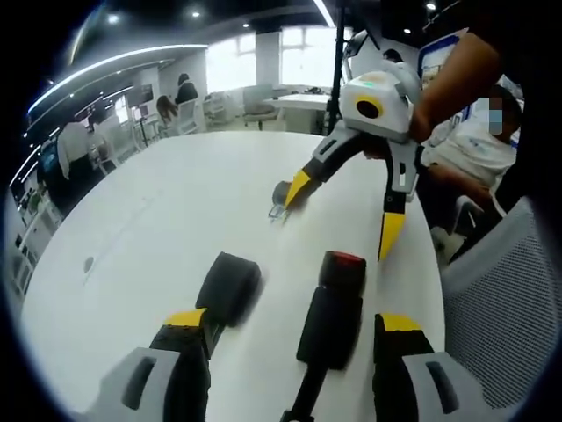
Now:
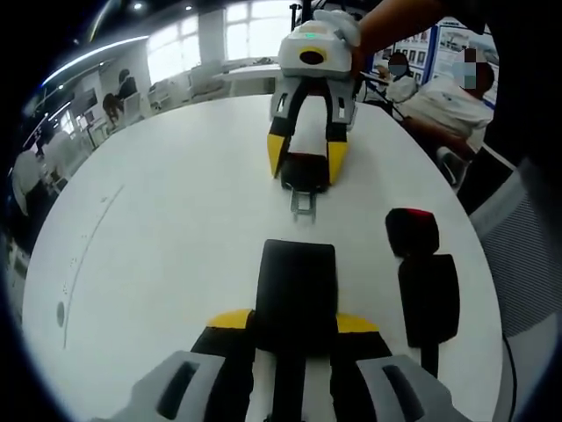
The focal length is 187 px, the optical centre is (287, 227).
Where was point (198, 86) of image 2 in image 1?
[249, 106]
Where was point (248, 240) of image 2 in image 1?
[224, 248]
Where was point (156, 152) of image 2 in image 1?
[191, 170]
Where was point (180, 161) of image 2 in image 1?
[205, 183]
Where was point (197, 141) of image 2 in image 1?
[222, 168]
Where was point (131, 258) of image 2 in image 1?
[152, 241]
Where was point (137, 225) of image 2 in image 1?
[163, 222]
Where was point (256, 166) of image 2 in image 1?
[253, 199]
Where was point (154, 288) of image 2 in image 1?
[160, 262]
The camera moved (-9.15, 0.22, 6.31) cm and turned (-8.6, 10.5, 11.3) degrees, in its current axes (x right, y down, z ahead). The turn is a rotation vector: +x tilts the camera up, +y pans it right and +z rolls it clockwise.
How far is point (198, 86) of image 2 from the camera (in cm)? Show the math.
In image 1: (249, 106)
Lens distortion: too large to triangulate
Estimated depth ≈ 205.3 cm
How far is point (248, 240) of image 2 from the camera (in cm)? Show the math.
In image 1: (224, 248)
Lens distortion: small
Without the rotation = (224, 248) rotated by (8.6, -10.5, -11.3) degrees = (187, 237)
Parallax in x = 187 - 248 = -61 px
Pixels from centre = 187 - 287 = -100 px
Depth = (focal length × move right - pixels from centre × move ahead) / parallax = (187 × (-9.15) - (-100) × 6.31) / (-61) = (-1711.05 - (-631)) / (-61) = -1080.05 / (-61) = 17.7 cm
